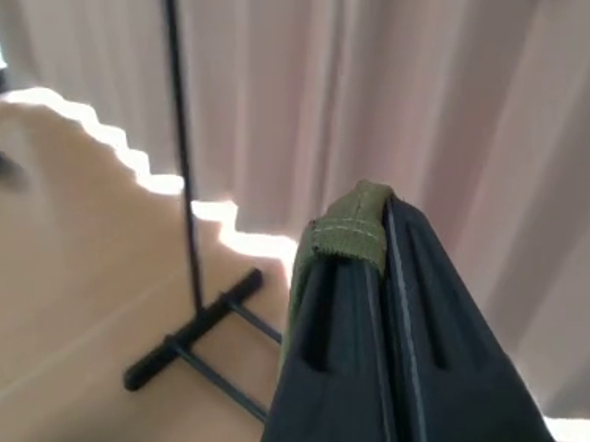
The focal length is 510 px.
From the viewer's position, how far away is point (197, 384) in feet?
3.331

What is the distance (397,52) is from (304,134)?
0.267 m

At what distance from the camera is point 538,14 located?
25.49 inches

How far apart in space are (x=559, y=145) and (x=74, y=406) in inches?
37.62

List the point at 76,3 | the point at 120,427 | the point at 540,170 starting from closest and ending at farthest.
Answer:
the point at 540,170, the point at 120,427, the point at 76,3

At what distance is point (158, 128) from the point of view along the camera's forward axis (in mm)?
1289

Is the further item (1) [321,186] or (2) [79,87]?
(2) [79,87]

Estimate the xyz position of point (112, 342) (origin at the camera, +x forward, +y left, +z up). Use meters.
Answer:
(1.072, 0.369, -0.248)

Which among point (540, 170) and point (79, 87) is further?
point (79, 87)

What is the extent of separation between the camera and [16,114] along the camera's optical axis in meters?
1.633

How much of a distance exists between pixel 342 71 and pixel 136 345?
0.677 metres

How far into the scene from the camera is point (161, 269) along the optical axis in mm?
1200

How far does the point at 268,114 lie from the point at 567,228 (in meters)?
0.589

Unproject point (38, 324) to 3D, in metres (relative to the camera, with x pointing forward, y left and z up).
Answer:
(1.099, 0.527, -0.216)

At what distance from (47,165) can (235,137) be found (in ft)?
2.064

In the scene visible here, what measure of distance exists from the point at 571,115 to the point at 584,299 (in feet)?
1.085

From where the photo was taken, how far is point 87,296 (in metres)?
1.150

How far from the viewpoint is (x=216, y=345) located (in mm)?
1087

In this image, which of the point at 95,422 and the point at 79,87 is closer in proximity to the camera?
the point at 95,422

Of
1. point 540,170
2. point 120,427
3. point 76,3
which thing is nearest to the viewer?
point 540,170

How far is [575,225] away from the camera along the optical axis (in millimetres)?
773

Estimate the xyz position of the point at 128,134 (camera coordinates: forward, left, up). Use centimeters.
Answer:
(139.1, 43.2, 22.6)

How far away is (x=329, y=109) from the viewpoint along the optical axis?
3.093 feet
